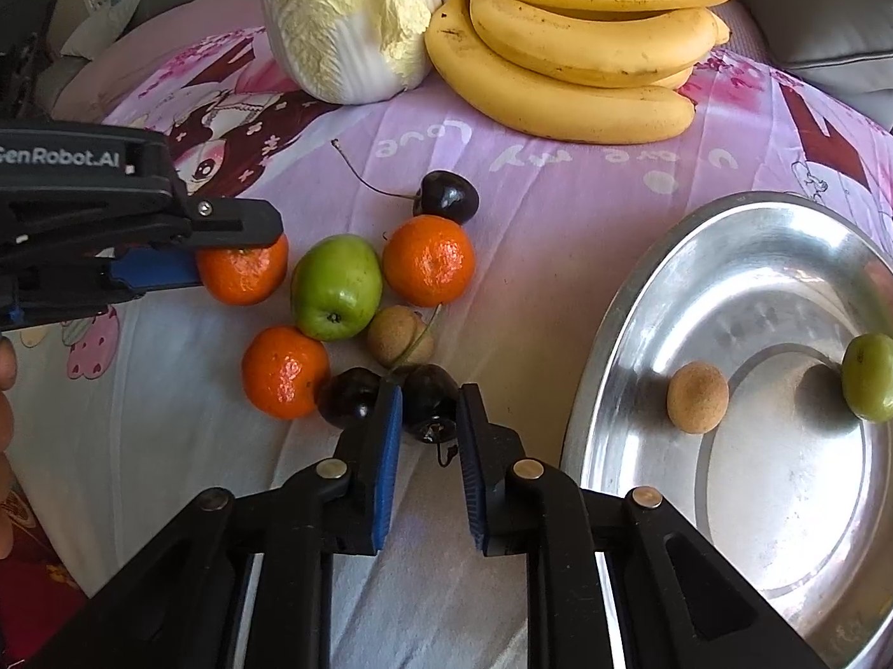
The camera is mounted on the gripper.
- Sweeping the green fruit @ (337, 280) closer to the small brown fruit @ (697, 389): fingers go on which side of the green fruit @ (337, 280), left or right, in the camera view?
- left
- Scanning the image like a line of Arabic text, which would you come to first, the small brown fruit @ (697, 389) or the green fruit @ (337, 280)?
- the small brown fruit
